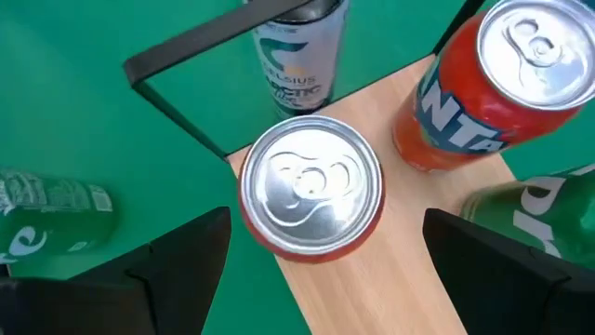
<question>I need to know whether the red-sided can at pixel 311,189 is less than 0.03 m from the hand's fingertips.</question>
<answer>Yes.</answer>
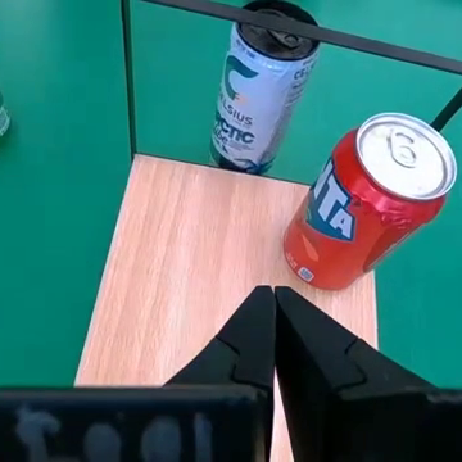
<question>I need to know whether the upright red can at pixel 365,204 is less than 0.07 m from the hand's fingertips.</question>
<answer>No.</answer>
